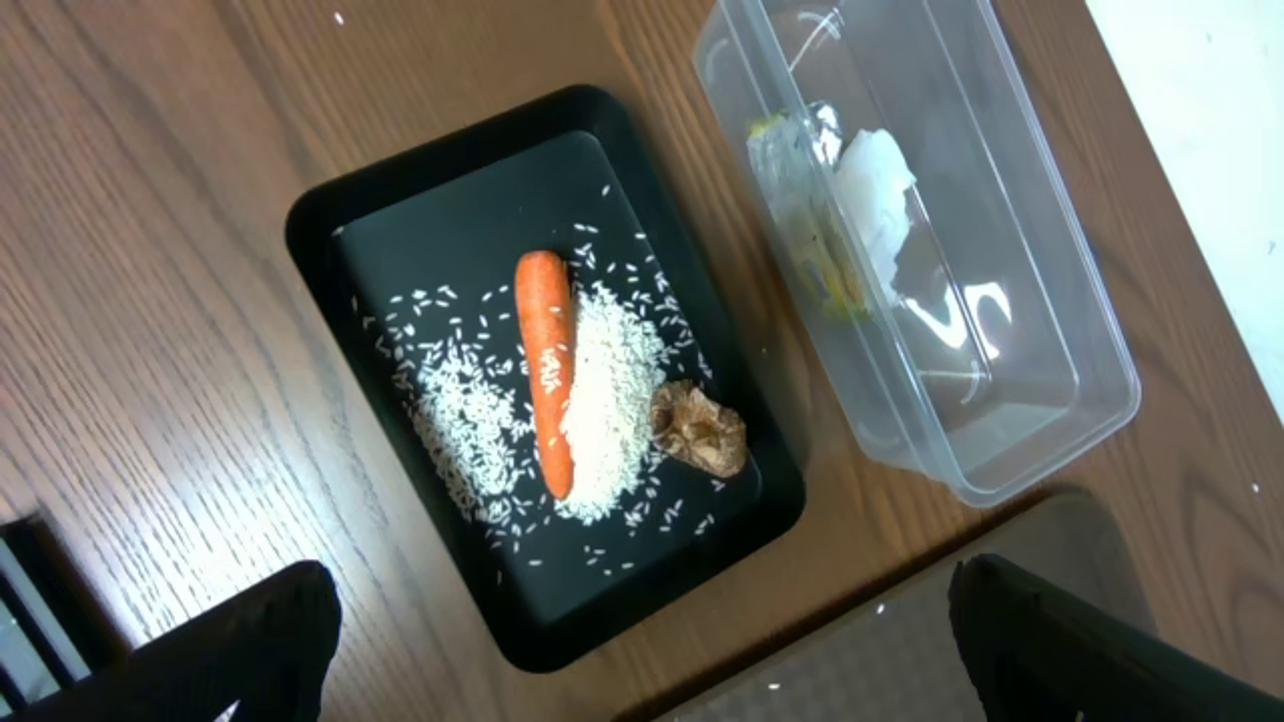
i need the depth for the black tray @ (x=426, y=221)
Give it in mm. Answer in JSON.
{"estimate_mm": 363}
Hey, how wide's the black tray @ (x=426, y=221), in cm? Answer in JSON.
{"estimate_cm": 20}
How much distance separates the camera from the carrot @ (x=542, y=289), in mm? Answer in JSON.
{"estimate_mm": 353}
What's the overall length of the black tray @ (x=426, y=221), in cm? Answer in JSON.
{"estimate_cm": 28}
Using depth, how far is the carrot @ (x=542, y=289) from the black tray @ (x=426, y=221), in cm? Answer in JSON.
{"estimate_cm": 8}
